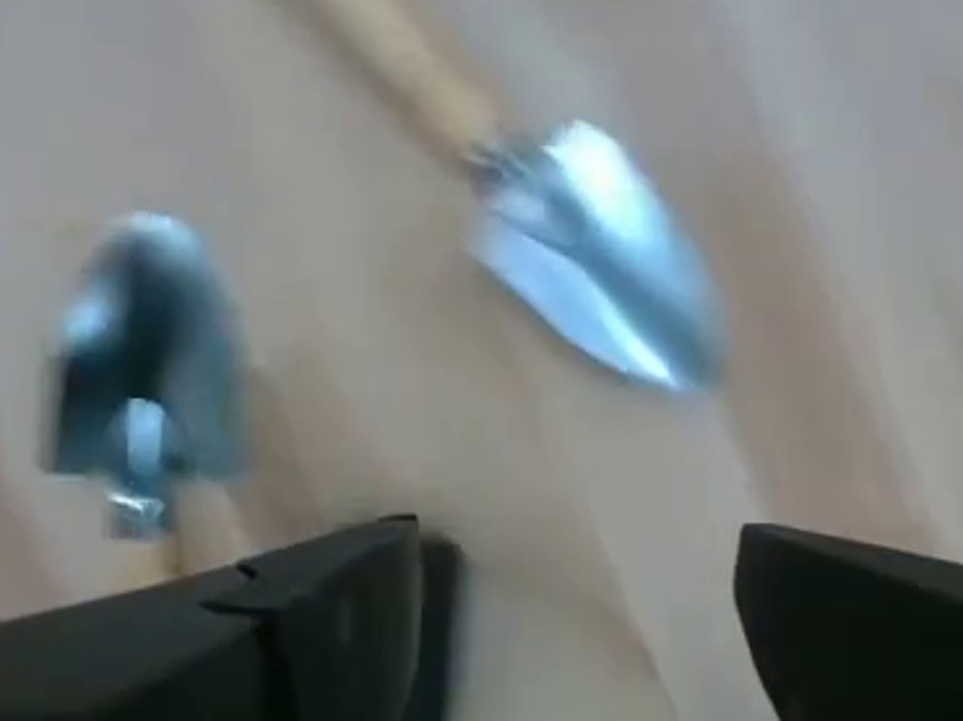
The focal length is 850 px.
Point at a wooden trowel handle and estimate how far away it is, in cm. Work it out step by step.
Pixel: (454, 118)
Edge pixels: (364, 58), (410, 15)
Size in the image = √((410 − 364)² + (58 − 15)²) = 63 px
Physical size ≈ 1.6 cm
Depth = focal length × physical size / size in the image = 850 × 1.6 / 63 = 21.6 cm
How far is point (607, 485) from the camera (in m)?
0.226
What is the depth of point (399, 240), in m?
0.219
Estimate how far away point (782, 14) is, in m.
0.213
